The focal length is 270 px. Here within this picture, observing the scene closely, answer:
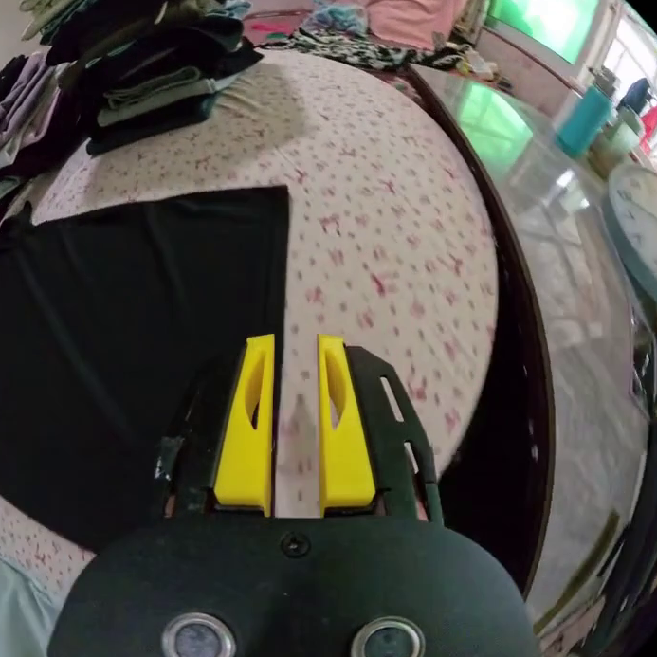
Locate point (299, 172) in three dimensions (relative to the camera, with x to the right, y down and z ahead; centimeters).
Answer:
(-3.2, -19.6, 30.0)

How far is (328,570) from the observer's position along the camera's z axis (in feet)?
0.126

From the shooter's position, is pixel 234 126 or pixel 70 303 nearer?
pixel 70 303

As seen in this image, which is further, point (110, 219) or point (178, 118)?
point (178, 118)

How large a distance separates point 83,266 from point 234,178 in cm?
22.5

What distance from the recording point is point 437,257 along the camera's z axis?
27.4 cm

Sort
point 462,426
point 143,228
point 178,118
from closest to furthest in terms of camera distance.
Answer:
point 462,426, point 143,228, point 178,118

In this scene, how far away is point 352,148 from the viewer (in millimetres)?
324

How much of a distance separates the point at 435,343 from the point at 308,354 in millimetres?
120

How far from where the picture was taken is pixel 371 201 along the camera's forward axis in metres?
0.292

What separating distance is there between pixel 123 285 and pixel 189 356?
0.407 feet

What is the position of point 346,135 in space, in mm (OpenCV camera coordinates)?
(35, -283, 335)

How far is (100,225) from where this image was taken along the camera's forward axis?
0.259 metres

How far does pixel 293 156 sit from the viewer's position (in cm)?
31.0

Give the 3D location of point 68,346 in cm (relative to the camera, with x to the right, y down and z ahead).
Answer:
(-29.0, 1.7, 20.6)

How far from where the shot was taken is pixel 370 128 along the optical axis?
34.7cm

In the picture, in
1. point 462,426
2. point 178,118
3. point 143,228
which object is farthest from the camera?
point 178,118

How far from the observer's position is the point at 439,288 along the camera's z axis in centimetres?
26.2

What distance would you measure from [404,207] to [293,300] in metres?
0.177

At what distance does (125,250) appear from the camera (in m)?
0.249

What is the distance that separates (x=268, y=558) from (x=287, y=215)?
0.960 ft

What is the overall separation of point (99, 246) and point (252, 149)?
24.5cm
